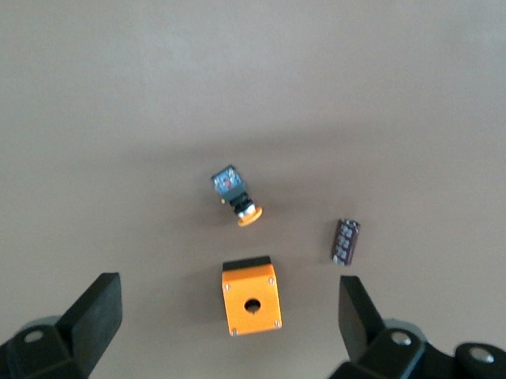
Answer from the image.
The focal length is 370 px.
I'd like to know the width of the cube. Answer in inches. -> 2.9in
Give an estimate of the overall length of the small dark ribbed block. Answer in inches. -> About 2.7in.
Tell me how wide the small dark ribbed block is. Answer in inches. -> About 1.3in.
Report the depth value at the button. Answer in inches. -> The camera is 20.3in from the button.
